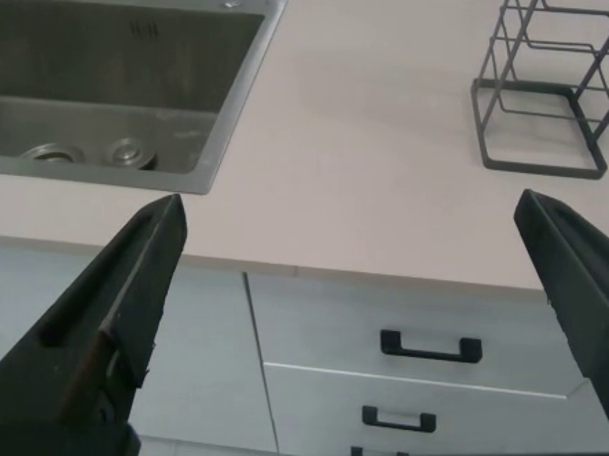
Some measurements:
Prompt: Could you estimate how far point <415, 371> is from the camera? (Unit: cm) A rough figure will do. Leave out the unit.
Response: 50

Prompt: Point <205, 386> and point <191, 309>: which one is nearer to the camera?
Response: point <191, 309>

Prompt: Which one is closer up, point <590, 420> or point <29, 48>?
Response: point <590, 420>

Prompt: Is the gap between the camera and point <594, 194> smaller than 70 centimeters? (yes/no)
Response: yes

